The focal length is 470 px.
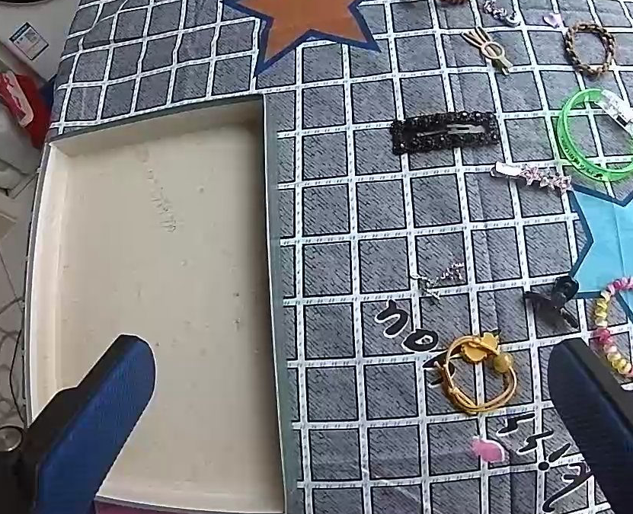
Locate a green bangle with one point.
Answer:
(603, 136)

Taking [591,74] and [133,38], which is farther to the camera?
[133,38]

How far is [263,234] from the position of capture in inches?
13.34

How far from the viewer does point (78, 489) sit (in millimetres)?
79

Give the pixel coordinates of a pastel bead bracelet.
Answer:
(631, 327)

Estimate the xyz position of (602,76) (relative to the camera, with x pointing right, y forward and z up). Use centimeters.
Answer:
(24.3, 32.4, 14.9)

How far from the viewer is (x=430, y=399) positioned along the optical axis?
0.30 meters

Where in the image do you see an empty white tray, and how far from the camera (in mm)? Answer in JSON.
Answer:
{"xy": [154, 295], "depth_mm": 344}

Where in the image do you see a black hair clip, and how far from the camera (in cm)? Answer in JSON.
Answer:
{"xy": [445, 132], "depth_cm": 33.1}

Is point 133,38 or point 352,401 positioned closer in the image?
point 352,401

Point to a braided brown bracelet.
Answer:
[589, 49]

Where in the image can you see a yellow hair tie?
[479, 372]

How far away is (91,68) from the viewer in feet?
1.34

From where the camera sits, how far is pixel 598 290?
0.955 ft

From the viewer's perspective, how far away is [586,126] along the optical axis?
0.32 metres

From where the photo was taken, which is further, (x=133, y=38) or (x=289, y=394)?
(x=133, y=38)

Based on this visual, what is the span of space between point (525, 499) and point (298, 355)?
189 mm

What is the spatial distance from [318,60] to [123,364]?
0.33 meters

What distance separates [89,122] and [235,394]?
28.5 centimetres

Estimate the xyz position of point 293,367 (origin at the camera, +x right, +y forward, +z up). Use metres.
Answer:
(-0.016, 0.319, -0.076)

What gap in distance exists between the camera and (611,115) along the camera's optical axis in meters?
0.32

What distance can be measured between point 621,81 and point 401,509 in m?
0.38

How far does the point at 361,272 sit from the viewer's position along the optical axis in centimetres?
32.5
